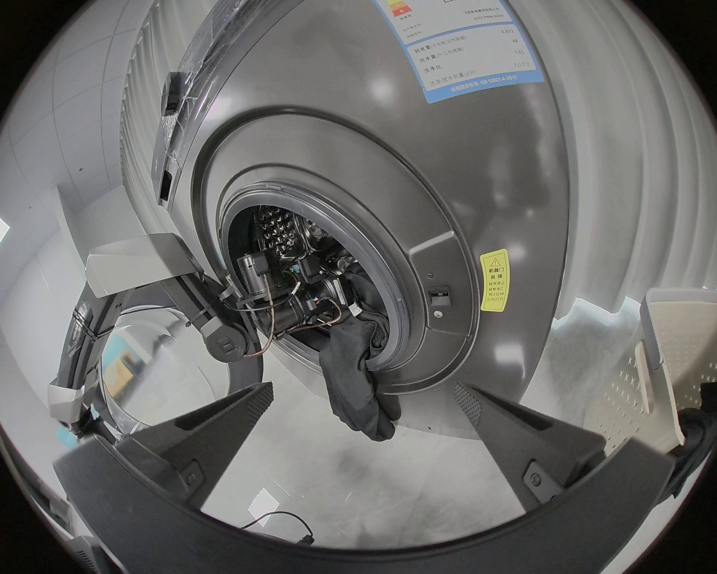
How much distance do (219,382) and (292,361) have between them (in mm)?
200

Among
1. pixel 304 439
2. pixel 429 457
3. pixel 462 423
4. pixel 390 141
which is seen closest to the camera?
pixel 390 141

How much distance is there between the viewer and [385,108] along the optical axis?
0.282 feet

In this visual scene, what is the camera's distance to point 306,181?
0.15 meters

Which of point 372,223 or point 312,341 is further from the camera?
point 312,341

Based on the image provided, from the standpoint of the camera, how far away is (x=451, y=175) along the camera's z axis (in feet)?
0.32

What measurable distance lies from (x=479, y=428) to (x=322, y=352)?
321 millimetres

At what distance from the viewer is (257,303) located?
244 mm

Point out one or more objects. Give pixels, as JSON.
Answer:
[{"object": "thin cable", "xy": [291, 514]}, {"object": "perforated laundry basket", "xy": [672, 352]}]

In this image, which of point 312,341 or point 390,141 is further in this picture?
point 312,341

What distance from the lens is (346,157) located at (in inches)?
4.73

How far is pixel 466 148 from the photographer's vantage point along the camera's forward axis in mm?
83

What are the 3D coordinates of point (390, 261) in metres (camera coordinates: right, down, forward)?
(0.027, -0.022, 0.164)

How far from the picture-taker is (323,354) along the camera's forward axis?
35.0 centimetres

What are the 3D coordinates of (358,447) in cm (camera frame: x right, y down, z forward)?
(-0.3, 46.1, 45.6)

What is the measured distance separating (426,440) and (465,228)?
0.54 meters

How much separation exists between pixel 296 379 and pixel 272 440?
26.9 cm

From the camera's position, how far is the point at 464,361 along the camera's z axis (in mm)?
190
